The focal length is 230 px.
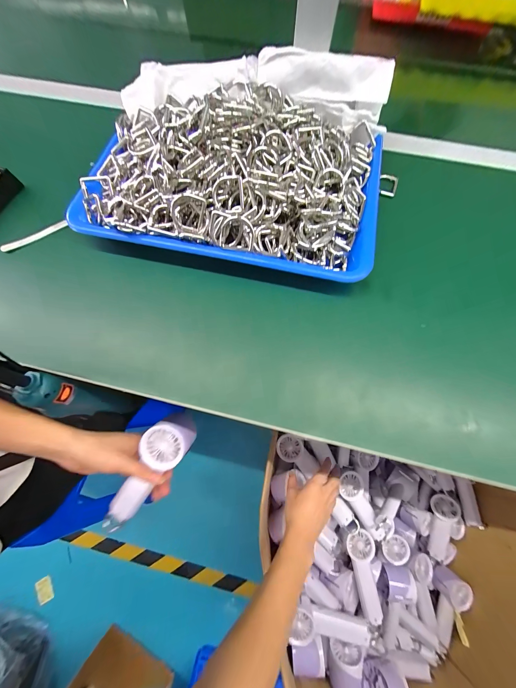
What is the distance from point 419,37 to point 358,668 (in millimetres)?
1170

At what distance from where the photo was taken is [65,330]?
0.39 m

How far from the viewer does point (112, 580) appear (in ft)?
2.82

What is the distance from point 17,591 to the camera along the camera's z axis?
769 millimetres

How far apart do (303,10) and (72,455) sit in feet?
2.03

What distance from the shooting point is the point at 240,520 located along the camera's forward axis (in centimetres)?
82.9

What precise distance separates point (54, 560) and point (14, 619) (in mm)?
145

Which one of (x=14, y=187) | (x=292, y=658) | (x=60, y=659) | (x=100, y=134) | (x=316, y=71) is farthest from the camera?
(x=60, y=659)

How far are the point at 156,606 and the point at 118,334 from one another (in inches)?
40.66

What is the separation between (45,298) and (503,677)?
118.1 centimetres

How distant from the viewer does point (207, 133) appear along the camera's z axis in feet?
0.80

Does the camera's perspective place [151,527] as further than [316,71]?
Yes

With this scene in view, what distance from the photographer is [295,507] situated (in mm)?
407

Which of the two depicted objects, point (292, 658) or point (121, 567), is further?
point (121, 567)

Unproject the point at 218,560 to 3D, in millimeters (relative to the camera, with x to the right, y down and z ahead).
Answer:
(-133, 732, 788)

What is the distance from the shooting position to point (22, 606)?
75.9 cm

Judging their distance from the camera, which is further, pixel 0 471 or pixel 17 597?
pixel 17 597

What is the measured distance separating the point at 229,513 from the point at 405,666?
551 mm

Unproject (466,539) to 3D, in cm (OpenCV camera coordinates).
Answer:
(58.9, 55.3, 65.9)

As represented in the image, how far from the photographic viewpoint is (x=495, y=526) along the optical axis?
1.966 ft

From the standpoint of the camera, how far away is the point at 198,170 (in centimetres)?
23.5

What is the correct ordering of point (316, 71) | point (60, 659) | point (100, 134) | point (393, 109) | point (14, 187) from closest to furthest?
point (316, 71), point (14, 187), point (100, 134), point (393, 109), point (60, 659)

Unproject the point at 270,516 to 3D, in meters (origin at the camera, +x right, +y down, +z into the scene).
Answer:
(0.029, 0.411, 0.557)
